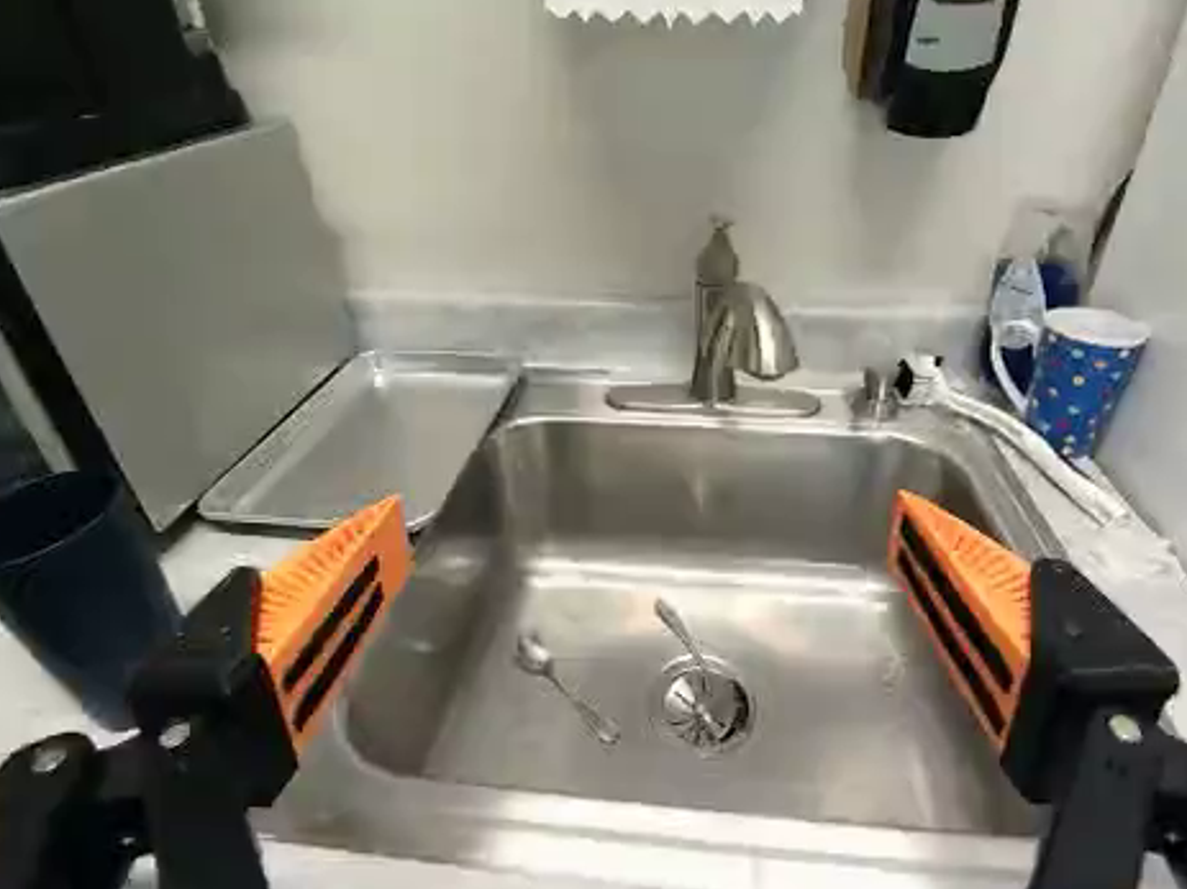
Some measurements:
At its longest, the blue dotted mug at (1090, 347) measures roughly 14.2 centimeters.
